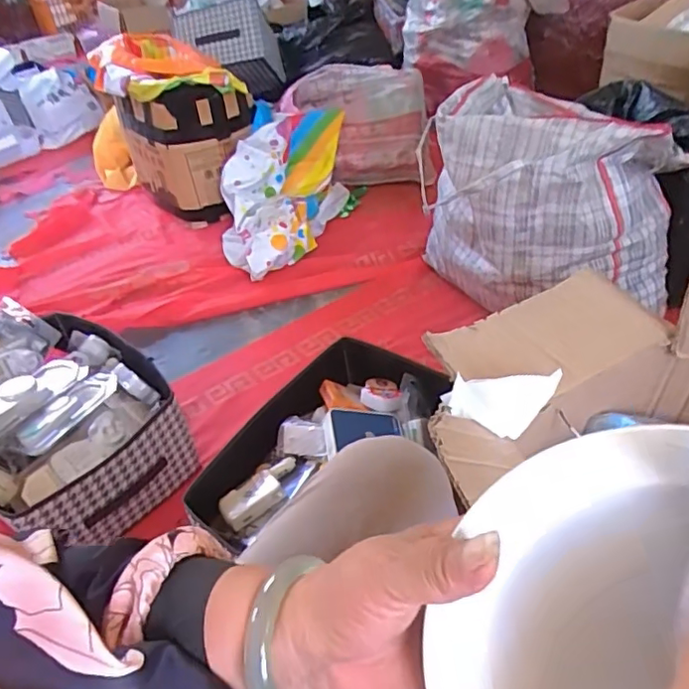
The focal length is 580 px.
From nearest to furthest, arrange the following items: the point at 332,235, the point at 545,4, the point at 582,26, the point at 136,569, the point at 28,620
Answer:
the point at 28,620, the point at 136,569, the point at 332,235, the point at 545,4, the point at 582,26

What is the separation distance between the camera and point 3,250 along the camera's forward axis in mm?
1804

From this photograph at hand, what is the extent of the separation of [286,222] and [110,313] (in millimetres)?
507

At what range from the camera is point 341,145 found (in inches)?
71.64

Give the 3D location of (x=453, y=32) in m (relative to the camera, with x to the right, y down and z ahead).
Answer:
(0.350, -1.007, 1.854)

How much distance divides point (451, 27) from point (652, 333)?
60.11 inches

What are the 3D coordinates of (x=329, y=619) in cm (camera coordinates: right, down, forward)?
(-0.7, 11.8, 24.7)

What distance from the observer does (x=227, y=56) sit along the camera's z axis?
2.183m

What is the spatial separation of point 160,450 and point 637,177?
98.2 centimetres

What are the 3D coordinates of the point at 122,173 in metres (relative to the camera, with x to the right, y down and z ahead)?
(-0.849, -0.655, 2.201)

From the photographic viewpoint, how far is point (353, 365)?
3.300 ft

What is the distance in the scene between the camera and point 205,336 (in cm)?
137.8

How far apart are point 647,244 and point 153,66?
1640mm

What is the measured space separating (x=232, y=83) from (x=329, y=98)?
0.380m

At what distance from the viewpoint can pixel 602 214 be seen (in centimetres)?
102.2

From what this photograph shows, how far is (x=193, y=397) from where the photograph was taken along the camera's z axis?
1.213m

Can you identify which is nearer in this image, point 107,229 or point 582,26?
point 107,229

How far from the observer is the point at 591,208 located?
101.2cm

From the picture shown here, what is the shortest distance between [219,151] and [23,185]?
116.6cm

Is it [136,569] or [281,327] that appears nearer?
[136,569]

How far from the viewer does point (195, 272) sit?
1574 millimetres

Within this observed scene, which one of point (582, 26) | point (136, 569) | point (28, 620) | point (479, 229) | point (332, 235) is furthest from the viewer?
point (582, 26)
